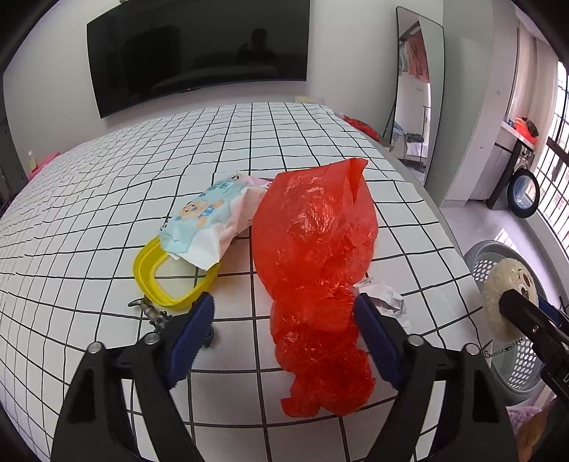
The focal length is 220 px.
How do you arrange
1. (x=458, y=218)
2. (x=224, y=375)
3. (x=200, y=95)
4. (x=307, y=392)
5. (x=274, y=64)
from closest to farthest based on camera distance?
(x=307, y=392) → (x=224, y=375) → (x=274, y=64) → (x=200, y=95) → (x=458, y=218)

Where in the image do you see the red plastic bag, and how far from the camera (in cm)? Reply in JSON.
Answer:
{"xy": [317, 270], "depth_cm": 11.0}

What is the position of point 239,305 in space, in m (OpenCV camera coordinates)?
(-0.034, 0.050, 0.154)

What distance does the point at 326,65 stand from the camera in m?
1.01

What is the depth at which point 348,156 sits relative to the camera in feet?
1.03

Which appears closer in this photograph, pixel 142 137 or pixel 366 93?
pixel 142 137

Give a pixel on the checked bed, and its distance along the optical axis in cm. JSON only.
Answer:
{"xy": [107, 220], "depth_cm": 21.3}

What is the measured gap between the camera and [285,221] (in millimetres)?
116

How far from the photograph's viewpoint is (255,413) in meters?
0.10

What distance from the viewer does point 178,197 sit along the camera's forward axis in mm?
240

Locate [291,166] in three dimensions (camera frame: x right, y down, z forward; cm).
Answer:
(0.9, -9.7, 28.5)

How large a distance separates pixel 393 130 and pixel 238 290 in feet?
4.97

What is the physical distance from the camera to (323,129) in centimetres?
39.1

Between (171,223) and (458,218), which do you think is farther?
(458,218)

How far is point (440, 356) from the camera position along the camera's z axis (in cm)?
5.8

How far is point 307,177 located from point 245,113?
1.500 ft

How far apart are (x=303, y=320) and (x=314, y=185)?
0.240ft

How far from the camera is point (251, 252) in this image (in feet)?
0.61

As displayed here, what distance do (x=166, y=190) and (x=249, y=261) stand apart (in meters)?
0.16
